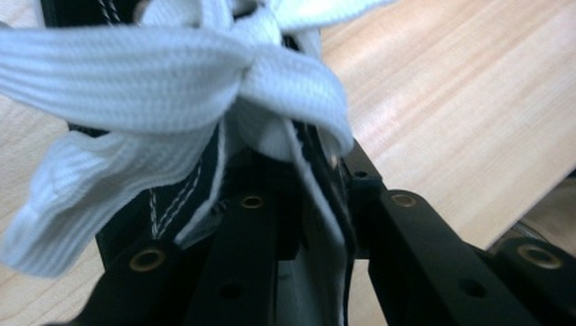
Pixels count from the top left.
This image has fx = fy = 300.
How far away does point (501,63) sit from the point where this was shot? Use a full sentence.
Point (501,63) appears at a camera distance of 6.0 in.
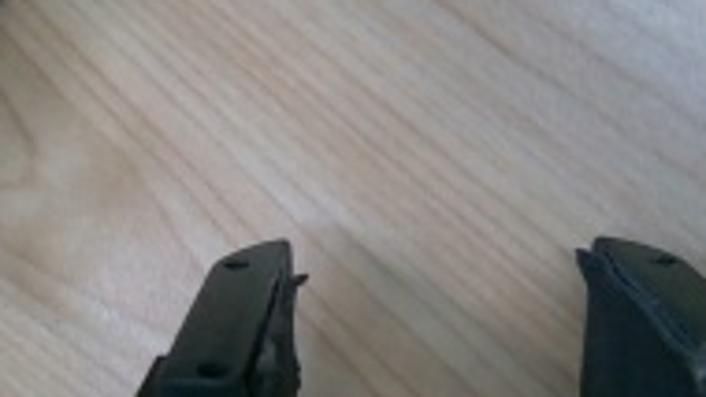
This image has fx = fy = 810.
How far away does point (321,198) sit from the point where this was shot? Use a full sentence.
Point (321,198) appears at a camera distance of 4.5 in.
